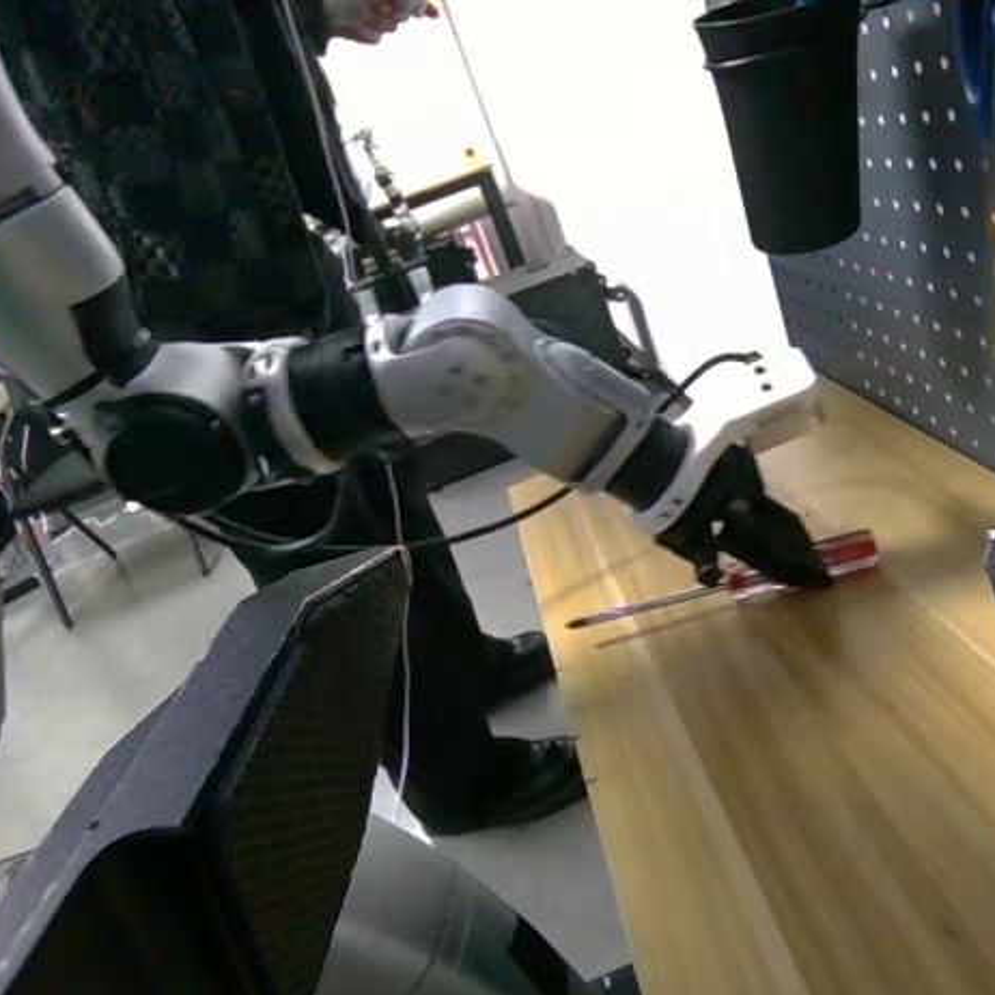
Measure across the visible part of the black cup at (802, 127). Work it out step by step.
Actual span ~ 6.5 cm
Edges: (726, 127), (856, 127)
Span in the image = 856 - 726 = 130 px
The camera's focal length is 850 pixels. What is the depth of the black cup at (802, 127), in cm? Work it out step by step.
Distance from the camera = focal length * actual span / span in the image = 850 * 6.5 / 130 = 42.5 cm
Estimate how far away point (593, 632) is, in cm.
50.8
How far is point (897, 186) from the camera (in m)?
0.49
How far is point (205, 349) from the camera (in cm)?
39.7
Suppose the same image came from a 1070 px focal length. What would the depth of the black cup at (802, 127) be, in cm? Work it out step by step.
Distance from the camera = focal length * actual span / span in the image = 1070 * 6.5 / 130 = 53.5 cm
